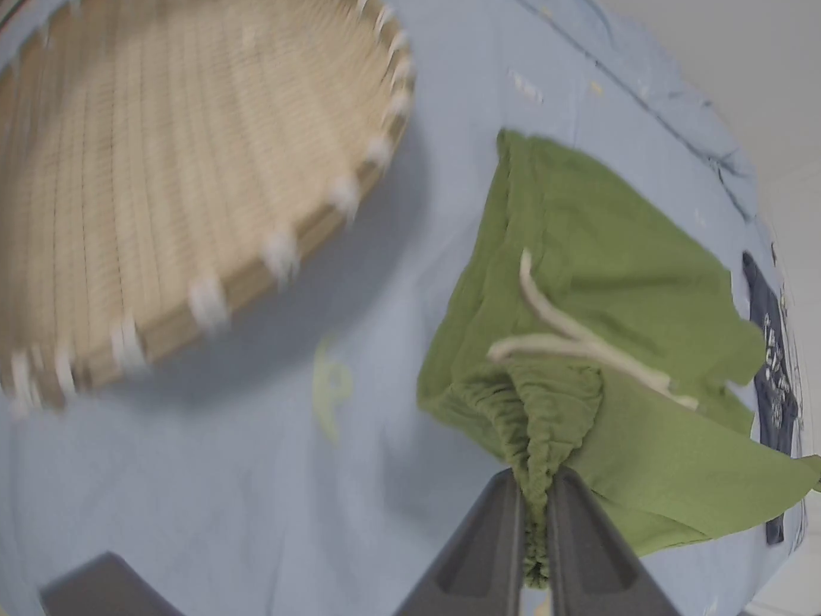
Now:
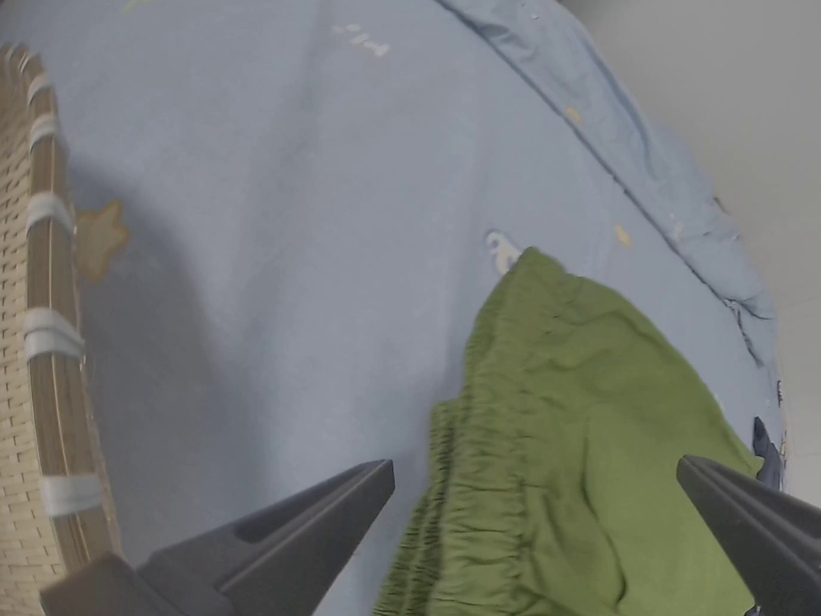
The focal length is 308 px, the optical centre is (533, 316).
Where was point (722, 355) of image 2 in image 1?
[701, 190]
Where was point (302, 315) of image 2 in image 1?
[429, 88]
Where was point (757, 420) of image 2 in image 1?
[745, 253]
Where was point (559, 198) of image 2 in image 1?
[547, 60]
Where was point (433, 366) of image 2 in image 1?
[494, 117]
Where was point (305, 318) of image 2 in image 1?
[431, 89]
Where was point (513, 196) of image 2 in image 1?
[517, 55]
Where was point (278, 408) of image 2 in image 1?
[426, 117]
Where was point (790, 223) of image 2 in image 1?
[773, 106]
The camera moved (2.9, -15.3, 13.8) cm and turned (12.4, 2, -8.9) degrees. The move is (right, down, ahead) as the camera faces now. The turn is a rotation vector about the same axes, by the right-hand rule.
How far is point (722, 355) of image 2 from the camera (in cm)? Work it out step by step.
In image 1: (701, 190)
Lens distortion: too large to triangulate
Depth ≈ 50.5 cm
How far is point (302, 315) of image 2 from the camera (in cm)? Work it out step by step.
In image 1: (429, 88)
Lens distortion: too large to triangulate
Depth ≈ 11.1 cm
